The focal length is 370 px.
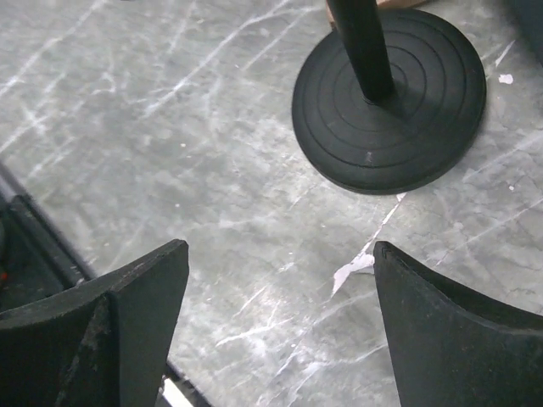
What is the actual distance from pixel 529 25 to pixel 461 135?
0.056 metres

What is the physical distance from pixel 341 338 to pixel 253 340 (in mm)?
55

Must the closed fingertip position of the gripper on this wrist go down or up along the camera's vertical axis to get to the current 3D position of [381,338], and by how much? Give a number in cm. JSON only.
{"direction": "down", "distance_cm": 5.5}

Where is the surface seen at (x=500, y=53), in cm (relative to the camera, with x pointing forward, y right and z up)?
(19.4, 12.6, 8.3)

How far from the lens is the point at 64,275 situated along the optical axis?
293mm

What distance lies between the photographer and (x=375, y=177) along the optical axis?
19.5cm

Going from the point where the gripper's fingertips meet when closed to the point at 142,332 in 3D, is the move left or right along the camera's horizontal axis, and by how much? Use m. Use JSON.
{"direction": "left", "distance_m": 0.040}

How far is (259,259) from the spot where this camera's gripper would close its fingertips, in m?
0.085

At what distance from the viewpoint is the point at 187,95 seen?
10.93 inches

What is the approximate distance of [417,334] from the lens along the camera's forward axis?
0.093 meters

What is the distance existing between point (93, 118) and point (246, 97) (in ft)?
0.470

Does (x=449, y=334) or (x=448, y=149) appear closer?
(x=449, y=334)

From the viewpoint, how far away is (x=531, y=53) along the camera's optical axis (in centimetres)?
18.7

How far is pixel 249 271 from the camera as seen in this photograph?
0.766 feet

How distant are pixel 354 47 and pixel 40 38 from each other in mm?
342

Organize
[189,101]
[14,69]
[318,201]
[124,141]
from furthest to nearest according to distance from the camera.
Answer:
1. [14,69]
2. [124,141]
3. [189,101]
4. [318,201]

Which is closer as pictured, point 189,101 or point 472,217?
point 472,217

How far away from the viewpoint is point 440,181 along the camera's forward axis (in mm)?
196

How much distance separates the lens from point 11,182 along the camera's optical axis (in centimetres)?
34.3

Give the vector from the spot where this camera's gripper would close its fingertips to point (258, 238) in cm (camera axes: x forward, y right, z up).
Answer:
(8.5, -1.1, -0.4)

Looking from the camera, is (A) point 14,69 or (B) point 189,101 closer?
(B) point 189,101

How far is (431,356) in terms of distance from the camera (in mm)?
83

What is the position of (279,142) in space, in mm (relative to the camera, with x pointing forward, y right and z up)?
(240, 6, 40)

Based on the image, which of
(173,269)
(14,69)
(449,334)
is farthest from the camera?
(14,69)

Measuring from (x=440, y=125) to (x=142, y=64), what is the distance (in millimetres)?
236

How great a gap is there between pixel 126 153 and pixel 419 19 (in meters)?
0.225

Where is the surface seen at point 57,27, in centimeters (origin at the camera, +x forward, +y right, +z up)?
(35.5, -20.1, 16.6)
